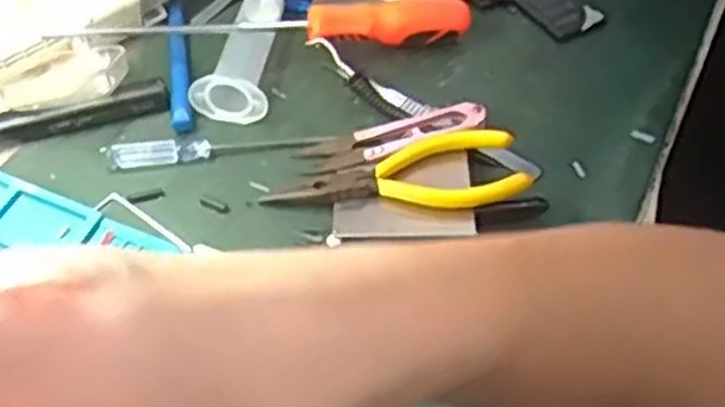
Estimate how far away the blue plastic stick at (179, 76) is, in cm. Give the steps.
Edge pixels: (173, 2), (184, 134)
True size ≈ 7.8 cm
Size in the image = √((184 − 173)² + (134 − 2)²) = 132 px
Focal length ≈ 830 px
Distance from the camera = focal length × true size ÷ size in the image = 830 × 7.8 ÷ 132 = 49.0 cm
